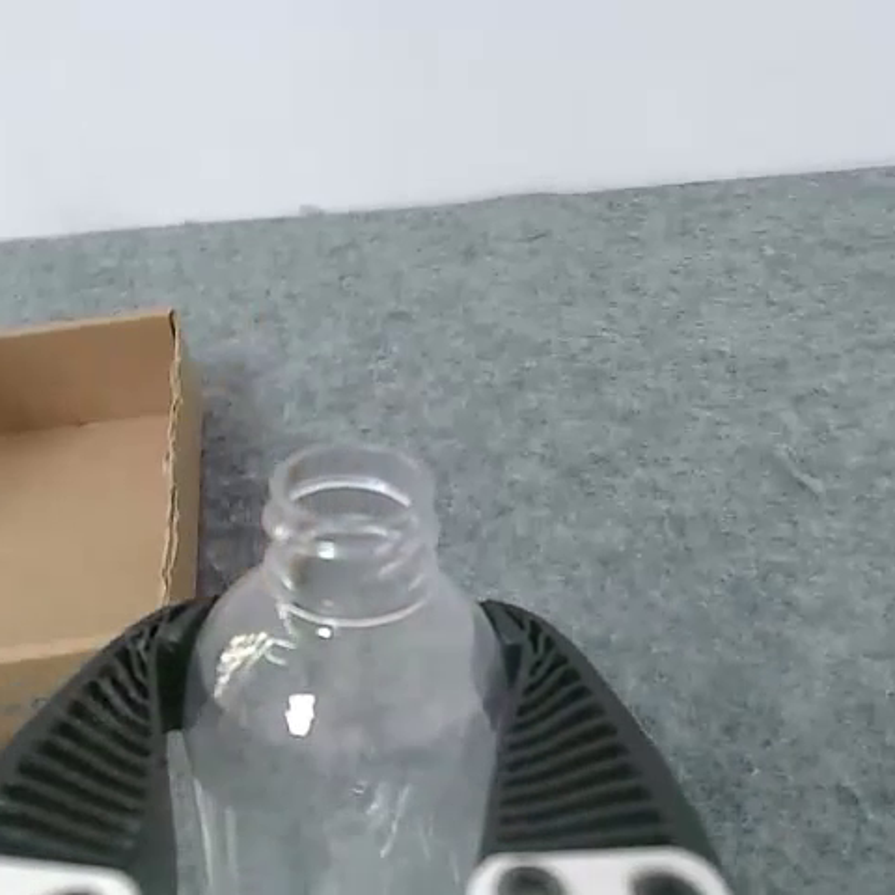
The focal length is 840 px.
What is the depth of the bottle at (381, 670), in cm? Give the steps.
Actual size ≈ 4.1 cm
Edges: (189, 670), (502, 670)
Size in the image = 502 - 189 = 313 px
Depth = focal length · actual size / size in the image = 840 · 4.1 / 313 = 11.0 cm
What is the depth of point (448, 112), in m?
0.47
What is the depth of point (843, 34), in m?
0.44
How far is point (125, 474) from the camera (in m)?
0.37
